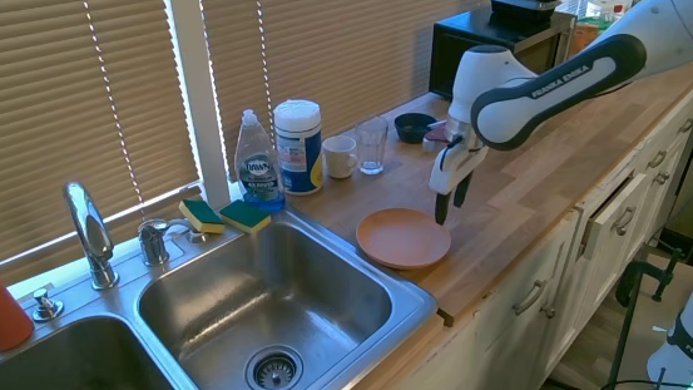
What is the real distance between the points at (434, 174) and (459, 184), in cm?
16.1
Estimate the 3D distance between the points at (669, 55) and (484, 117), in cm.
25.3
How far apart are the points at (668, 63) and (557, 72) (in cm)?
14.0
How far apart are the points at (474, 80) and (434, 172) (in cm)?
17.6
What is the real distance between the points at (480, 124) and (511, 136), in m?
0.051
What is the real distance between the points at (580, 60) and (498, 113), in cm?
13.5
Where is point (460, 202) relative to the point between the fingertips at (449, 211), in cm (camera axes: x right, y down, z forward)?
2.9, -1.6, 2.3
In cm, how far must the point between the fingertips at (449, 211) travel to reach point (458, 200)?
4.1
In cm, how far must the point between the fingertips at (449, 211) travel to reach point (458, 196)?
4.3
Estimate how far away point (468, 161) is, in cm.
97.0
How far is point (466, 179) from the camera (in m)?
1.043
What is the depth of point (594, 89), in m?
0.702
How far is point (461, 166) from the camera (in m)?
0.948
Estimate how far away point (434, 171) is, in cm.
91.8
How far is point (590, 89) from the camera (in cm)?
70.3
